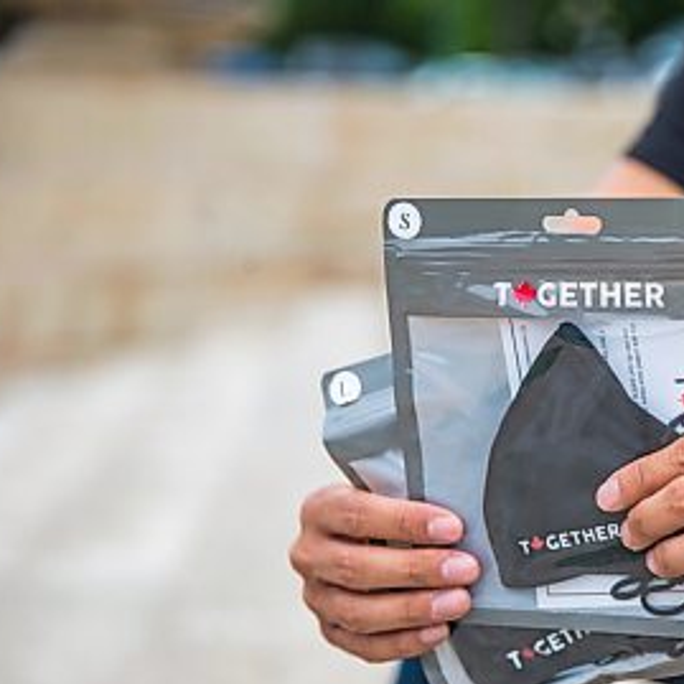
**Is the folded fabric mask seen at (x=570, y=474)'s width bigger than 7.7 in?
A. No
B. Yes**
A.

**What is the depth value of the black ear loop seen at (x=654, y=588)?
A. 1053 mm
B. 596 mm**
A.

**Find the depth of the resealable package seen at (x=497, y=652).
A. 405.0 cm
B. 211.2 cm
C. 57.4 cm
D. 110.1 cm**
D.

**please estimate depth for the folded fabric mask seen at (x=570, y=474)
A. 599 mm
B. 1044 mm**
B.

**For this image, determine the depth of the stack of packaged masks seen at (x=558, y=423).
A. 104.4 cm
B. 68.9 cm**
A.

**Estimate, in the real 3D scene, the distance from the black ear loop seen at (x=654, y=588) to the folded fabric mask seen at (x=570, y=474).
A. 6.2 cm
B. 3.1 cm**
A.

